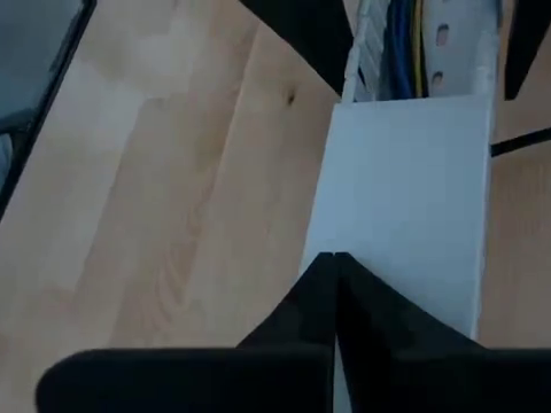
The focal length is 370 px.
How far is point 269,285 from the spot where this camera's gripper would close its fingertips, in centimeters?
3.8

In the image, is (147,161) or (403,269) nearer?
(403,269)

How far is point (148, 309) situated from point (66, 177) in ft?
0.336

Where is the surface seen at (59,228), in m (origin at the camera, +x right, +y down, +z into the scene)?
(-0.117, 0.012, 0.208)

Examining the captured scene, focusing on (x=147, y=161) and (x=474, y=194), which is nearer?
(x=474, y=194)

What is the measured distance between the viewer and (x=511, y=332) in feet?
0.325

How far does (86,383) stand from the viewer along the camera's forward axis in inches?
1.44

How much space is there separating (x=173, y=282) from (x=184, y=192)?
4.0 centimetres

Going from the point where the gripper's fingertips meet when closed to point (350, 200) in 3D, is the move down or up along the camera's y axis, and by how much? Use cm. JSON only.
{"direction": "up", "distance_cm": 2.1}

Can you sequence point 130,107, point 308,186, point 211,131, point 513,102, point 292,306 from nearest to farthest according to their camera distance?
point 292,306 < point 513,102 < point 308,186 < point 211,131 < point 130,107

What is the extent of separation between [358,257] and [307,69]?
0.306ft

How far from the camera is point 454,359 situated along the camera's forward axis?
3.8cm

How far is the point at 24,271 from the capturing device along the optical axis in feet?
0.701

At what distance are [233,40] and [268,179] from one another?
7.6 centimetres

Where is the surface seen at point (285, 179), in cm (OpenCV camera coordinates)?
(0.4, -1.1, 14.6)

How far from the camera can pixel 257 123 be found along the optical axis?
16.0 cm

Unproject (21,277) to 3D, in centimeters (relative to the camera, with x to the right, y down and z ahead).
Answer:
(-14.0, 3.9, 21.4)

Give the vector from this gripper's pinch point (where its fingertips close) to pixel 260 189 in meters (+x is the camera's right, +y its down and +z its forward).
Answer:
(-0.024, -0.026, 0.043)

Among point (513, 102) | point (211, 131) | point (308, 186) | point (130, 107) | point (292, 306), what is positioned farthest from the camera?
point (130, 107)

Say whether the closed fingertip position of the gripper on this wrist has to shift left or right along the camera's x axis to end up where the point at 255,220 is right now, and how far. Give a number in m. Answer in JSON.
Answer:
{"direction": "left", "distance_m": 0.026}

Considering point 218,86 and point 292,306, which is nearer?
point 292,306

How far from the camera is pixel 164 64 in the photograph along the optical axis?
199 mm

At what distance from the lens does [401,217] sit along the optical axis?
0.091 metres

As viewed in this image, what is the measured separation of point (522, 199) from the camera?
10.5 cm

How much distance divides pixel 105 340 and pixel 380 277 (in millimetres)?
139

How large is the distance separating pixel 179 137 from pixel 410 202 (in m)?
0.123

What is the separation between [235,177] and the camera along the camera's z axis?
0.158m
